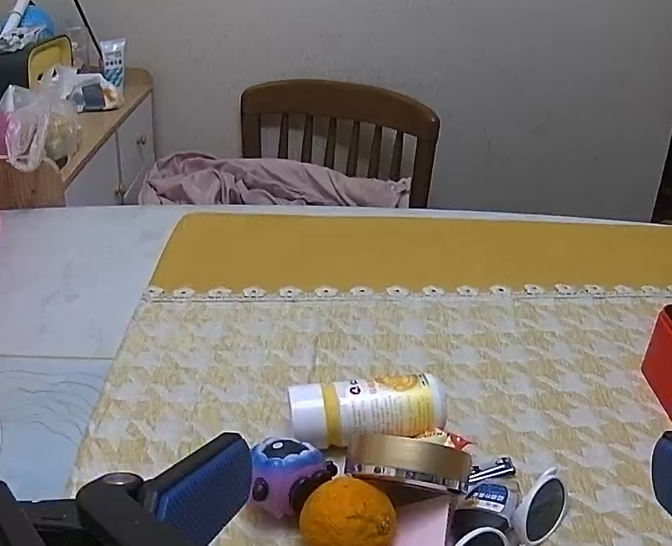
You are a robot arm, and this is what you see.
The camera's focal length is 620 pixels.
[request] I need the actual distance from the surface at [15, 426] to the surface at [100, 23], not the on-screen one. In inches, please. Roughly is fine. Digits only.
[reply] 42
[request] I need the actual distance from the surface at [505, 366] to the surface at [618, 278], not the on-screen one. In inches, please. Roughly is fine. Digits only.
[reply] 9
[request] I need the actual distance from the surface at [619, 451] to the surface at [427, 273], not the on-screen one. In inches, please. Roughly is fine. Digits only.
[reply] 11
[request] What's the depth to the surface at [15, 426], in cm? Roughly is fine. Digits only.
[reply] 44
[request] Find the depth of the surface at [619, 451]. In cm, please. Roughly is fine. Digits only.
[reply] 42
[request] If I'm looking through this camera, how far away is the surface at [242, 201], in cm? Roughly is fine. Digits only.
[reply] 117
